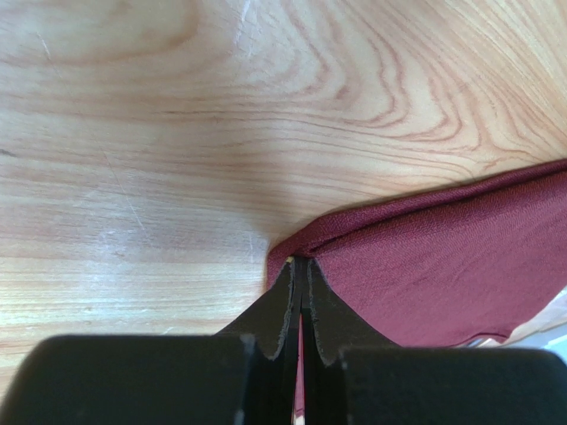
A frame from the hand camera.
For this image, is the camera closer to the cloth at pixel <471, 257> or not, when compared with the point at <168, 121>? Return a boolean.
false
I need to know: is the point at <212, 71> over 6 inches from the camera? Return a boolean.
false
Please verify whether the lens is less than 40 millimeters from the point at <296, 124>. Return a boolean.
false
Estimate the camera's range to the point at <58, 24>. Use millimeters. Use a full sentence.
From where the picture was taken, the point at <58, 24> is about 72 millimeters away.
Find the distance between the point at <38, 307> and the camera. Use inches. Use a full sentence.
From where the picture was taken, the point at <38, 307> is about 5.0 inches away.
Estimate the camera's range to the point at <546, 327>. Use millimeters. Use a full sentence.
Measured from the camera, the point at <546, 327> is 620 millimeters away.
